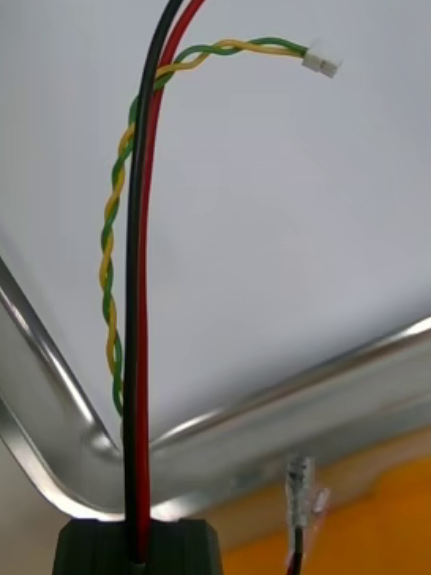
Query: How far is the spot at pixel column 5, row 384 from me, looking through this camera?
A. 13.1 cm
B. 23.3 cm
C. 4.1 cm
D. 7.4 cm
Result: B
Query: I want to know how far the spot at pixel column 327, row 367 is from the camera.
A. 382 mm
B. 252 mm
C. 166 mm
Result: B
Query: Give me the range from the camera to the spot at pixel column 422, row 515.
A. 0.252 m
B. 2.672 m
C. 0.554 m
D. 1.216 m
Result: A
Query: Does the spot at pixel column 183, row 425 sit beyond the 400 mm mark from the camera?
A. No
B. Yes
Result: A
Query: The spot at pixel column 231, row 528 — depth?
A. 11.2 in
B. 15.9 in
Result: A
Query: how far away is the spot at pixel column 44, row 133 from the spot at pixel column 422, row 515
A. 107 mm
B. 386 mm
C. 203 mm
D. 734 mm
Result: C
